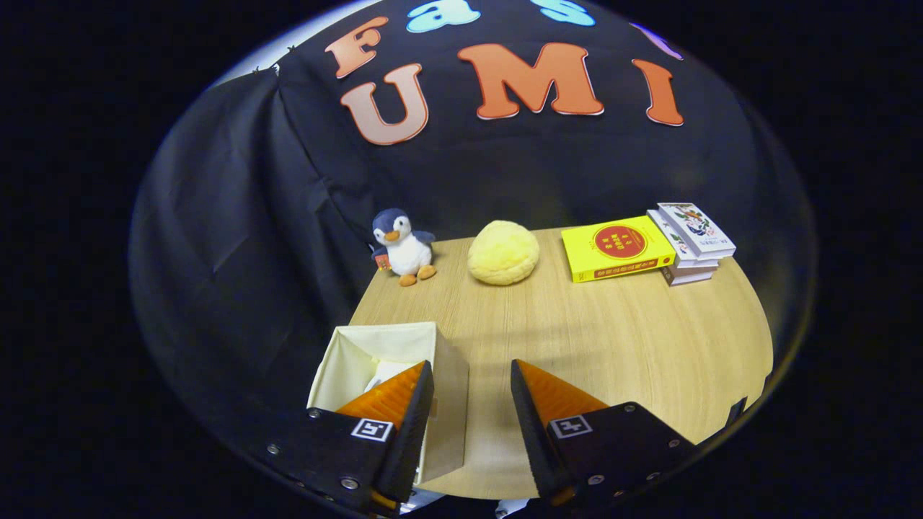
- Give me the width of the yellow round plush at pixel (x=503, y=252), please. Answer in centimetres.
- About 15.5 centimetres.
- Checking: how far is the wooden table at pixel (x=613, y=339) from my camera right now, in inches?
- About 14.7 inches.
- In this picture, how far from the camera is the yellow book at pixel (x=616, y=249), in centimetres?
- About 47.7 centimetres.
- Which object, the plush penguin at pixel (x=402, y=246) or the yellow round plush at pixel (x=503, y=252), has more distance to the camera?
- The plush penguin.
